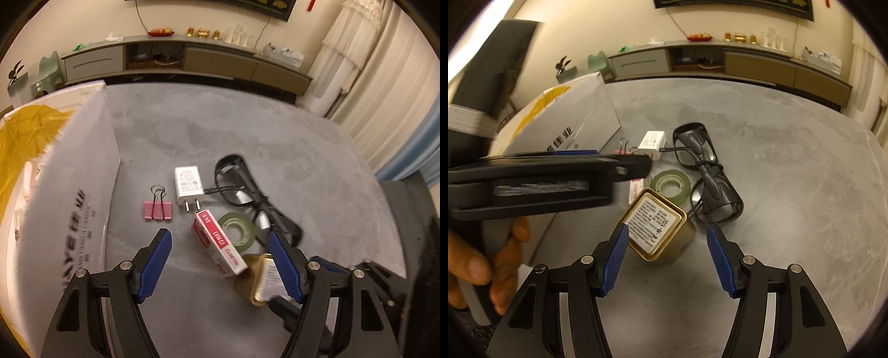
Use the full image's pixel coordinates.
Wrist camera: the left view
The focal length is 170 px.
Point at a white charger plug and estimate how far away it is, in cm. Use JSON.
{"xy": [188, 187], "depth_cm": 19.2}
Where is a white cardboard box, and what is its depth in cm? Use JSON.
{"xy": [82, 176], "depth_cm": 10.5}
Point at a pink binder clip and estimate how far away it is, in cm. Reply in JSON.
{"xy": [158, 210], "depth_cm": 18.1}
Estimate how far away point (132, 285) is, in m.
0.062
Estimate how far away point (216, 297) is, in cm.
15.2
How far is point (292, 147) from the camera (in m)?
0.324
